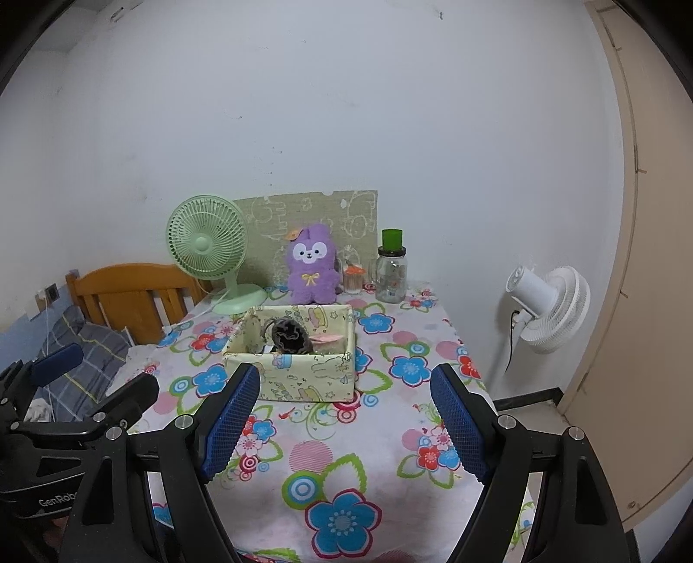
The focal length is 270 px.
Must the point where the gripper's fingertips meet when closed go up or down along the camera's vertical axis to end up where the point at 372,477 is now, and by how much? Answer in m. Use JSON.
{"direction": "down", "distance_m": 0.189}

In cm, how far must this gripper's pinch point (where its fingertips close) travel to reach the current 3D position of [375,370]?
35.4

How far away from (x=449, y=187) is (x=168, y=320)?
1.122 meters

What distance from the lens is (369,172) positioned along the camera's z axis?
0.686 m

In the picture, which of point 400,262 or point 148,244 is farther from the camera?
point 148,244

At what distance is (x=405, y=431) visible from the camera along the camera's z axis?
0.340m

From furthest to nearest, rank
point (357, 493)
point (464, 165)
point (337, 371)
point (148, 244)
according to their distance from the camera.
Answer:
point (148, 244)
point (464, 165)
point (337, 371)
point (357, 493)

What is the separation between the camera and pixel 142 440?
6.0 centimetres

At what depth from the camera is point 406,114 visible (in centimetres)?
60.4

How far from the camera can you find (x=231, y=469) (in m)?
0.281

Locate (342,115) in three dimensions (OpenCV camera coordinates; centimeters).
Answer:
(-0.5, -50.0, 61.4)

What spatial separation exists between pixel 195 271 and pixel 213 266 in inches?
2.12

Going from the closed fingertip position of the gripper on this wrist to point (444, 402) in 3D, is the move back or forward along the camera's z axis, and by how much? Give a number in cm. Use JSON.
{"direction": "back", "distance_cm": 3.1}

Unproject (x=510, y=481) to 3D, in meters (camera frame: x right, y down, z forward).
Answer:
(0.044, 0.049, 0.048)

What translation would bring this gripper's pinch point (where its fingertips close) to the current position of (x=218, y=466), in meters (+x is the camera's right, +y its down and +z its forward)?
(-0.042, 0.018, -0.063)

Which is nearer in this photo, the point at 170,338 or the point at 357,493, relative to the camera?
the point at 357,493

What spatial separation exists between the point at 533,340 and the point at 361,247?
594 millimetres

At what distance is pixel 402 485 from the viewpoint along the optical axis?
26.1 cm

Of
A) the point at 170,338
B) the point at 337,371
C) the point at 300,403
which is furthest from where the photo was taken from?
the point at 170,338

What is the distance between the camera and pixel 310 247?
0.703 m

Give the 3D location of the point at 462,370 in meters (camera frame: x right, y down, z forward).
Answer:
(0.217, 0.135, 0.445)

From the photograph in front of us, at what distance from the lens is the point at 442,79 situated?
0.543 m

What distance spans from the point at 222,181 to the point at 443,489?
0.886 metres

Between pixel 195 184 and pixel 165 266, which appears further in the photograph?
pixel 165 266

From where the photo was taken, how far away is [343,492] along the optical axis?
259mm

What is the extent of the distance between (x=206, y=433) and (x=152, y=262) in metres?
1.012

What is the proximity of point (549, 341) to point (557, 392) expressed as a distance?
868 millimetres
